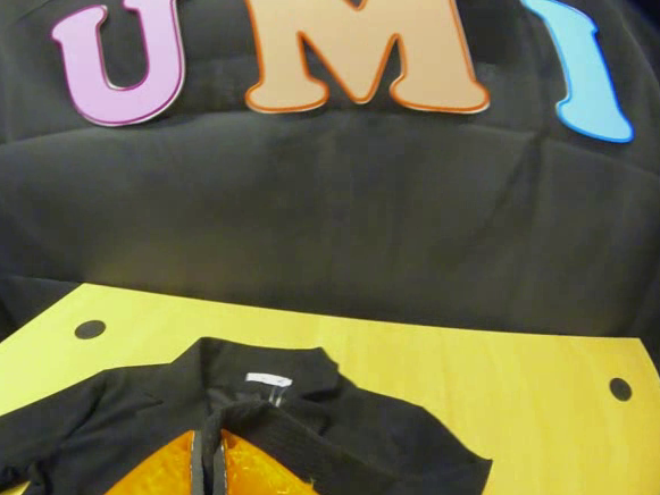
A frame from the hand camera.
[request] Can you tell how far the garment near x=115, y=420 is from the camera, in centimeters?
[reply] 30.1 centimeters
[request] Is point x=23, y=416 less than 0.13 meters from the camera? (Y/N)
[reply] N
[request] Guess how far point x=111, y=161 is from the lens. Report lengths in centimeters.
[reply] 55.5 centimeters
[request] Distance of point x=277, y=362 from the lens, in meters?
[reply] 0.424 meters
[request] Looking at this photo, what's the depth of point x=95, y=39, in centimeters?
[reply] 47.0 centimeters
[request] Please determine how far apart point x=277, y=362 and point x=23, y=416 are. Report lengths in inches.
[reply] 12.4 inches
